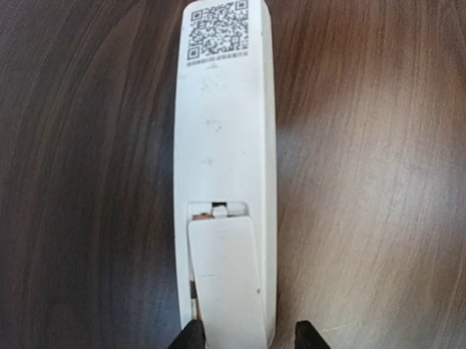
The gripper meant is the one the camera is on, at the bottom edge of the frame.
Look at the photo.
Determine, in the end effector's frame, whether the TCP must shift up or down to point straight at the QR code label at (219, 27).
Up.

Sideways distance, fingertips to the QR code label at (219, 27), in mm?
Left by 12 mm.

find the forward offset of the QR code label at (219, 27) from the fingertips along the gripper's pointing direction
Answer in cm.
4.5 cm.

